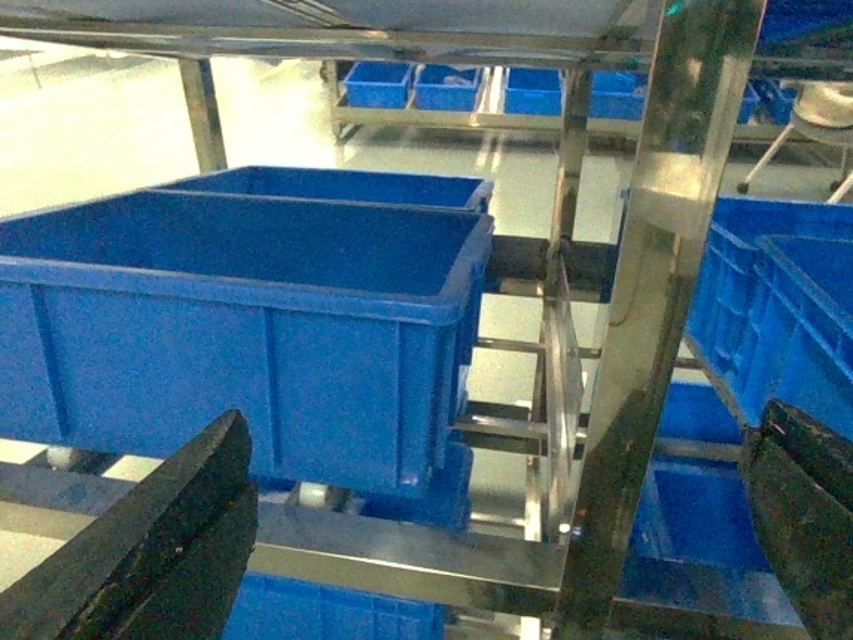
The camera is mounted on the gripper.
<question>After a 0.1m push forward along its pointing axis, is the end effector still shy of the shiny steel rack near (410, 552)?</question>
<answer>yes</answer>
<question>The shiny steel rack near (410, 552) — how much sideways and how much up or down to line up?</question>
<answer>Correction is 0.036m to the left and 0.317m down.</answer>
